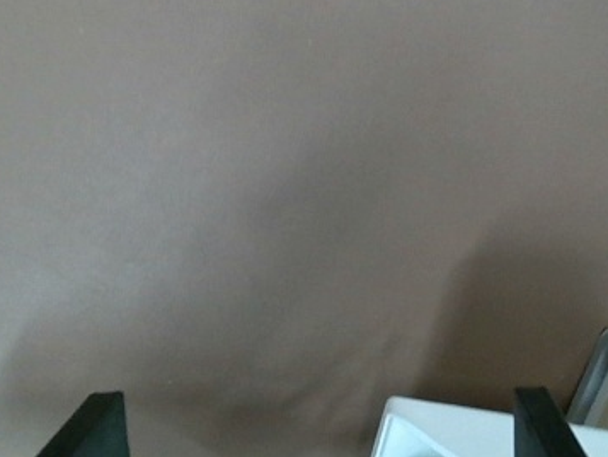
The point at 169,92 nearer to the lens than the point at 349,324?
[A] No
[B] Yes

[B] Yes

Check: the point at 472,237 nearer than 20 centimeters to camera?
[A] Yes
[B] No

[B] No

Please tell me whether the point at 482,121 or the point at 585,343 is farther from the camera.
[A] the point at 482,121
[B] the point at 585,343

[B] the point at 585,343

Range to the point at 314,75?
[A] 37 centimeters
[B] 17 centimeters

[A] 37 centimeters

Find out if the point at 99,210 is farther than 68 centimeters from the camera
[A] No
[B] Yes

[A] No

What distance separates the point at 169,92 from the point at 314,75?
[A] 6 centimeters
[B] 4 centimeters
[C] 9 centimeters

[C] 9 centimeters

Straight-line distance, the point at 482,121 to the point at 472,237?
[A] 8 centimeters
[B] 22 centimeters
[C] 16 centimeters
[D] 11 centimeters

[A] 8 centimeters

